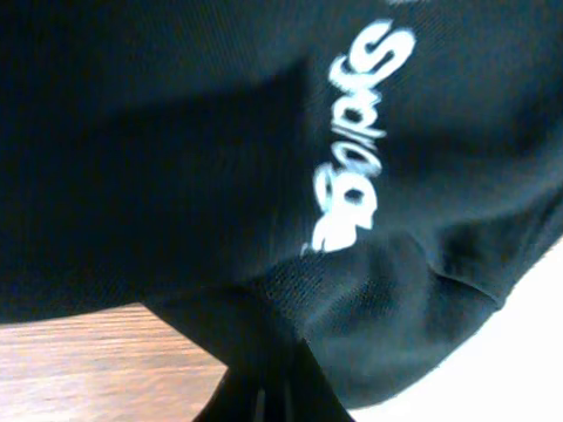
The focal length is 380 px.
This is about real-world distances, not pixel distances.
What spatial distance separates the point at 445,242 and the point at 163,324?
0.106 metres

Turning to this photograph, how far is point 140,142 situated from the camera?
0.107 metres

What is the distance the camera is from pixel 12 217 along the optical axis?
0.105 m

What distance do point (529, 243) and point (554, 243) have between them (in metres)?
0.015

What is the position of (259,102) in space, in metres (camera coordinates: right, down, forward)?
(-0.006, -0.031, 0.110)

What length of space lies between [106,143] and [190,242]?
0.037 meters

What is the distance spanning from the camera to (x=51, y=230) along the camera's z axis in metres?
0.108

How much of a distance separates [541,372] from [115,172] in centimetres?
20.3

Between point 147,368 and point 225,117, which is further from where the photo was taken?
point 147,368

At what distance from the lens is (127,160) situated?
4.21 inches

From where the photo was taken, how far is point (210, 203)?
11.1cm

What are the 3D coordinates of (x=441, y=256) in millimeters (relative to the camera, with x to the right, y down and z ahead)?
(58, 16, 140)

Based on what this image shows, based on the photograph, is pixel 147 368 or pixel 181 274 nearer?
pixel 181 274

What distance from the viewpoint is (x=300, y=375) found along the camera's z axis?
0.068 metres

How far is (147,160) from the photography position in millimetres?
107

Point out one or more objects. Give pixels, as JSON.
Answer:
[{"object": "white lettering", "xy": [357, 140]}]

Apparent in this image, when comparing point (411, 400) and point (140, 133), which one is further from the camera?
point (411, 400)

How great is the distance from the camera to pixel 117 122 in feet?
0.345
